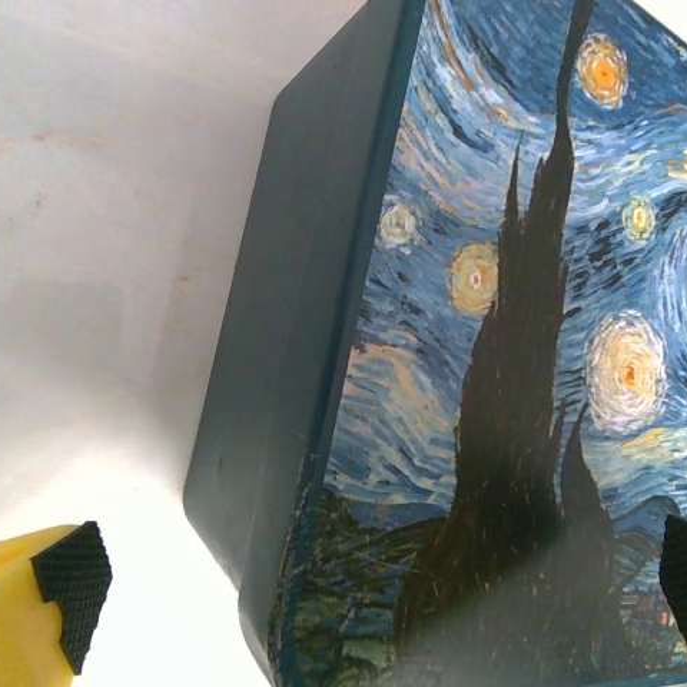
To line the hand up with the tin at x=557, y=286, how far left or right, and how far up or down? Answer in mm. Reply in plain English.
Needs 30 mm to the right and 39 mm up to point at the tin at x=557, y=286.
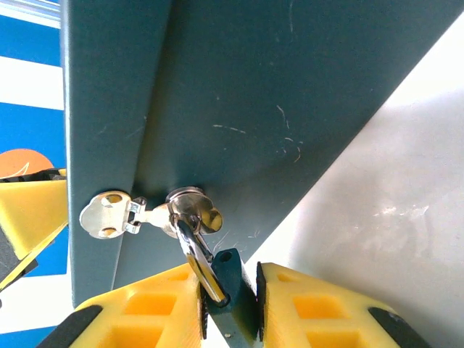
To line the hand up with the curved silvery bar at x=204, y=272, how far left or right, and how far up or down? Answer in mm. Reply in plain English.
Needs 8 mm to the left and 17 mm up to point at the curved silvery bar at x=204, y=272.
